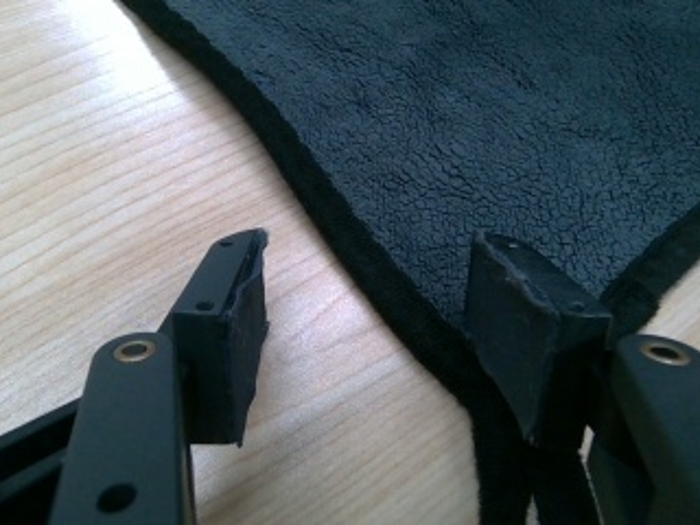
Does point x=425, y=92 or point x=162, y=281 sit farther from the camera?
point x=425, y=92
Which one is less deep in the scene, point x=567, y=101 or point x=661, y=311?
point x=661, y=311
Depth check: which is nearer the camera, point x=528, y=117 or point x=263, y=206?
point x=263, y=206
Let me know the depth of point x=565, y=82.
160 mm
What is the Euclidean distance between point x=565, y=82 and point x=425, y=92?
48 mm
